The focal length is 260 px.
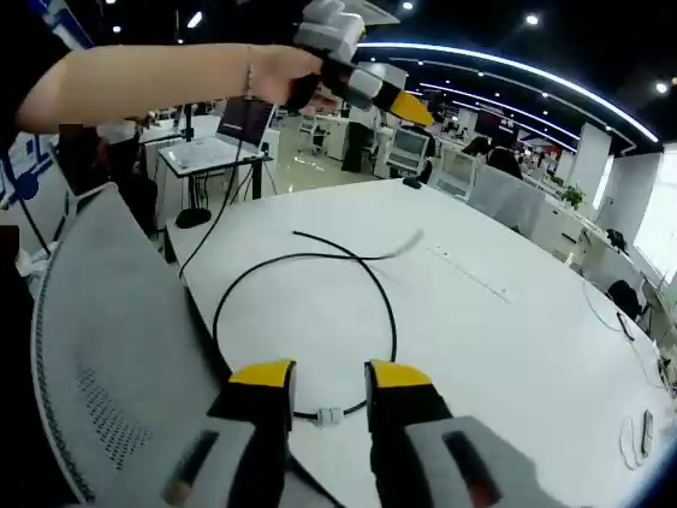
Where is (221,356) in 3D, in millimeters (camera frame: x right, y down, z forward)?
(-167, 148, 316)

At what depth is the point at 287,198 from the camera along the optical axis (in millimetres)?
704

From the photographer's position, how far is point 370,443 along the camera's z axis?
0.631 ft

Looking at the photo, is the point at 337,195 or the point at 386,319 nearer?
the point at 386,319

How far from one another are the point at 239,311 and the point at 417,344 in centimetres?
27.6

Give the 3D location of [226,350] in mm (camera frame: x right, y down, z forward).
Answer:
(-161, 141, 324)

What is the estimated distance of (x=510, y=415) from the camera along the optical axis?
16.9 cm

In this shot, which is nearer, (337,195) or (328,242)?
(328,242)

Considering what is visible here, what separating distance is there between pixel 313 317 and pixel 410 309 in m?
0.13

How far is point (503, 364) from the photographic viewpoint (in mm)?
214

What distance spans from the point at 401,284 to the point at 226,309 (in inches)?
11.19

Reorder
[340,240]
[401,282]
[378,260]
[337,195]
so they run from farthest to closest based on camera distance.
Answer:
[337,195]
[340,240]
[378,260]
[401,282]

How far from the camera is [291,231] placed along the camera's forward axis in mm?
544

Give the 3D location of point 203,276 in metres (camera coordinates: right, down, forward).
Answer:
(-0.292, 0.049, 0.496)

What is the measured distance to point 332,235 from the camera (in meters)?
0.49

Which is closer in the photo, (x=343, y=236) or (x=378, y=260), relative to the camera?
(x=378, y=260)

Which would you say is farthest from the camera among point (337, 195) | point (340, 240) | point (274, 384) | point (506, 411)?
point (337, 195)

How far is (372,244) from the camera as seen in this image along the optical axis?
433 mm

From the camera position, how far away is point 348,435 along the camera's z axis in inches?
8.05

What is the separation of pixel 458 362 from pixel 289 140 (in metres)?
3.38

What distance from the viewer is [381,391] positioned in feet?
0.27

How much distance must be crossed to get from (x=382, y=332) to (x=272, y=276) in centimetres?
22.9

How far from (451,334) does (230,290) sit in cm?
37.1
